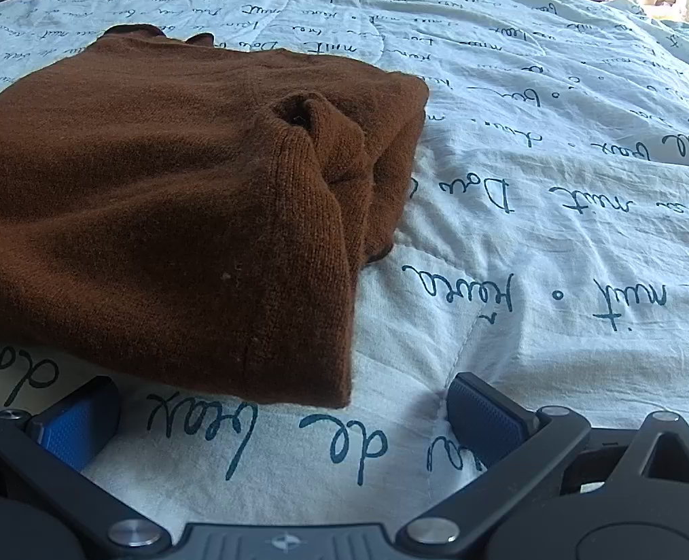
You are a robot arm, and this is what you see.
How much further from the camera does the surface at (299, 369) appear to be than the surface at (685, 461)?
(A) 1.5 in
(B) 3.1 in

A

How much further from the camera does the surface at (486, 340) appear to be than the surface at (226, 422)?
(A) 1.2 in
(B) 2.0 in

A

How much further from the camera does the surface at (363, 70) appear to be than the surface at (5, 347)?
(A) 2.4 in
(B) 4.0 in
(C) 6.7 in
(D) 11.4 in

B

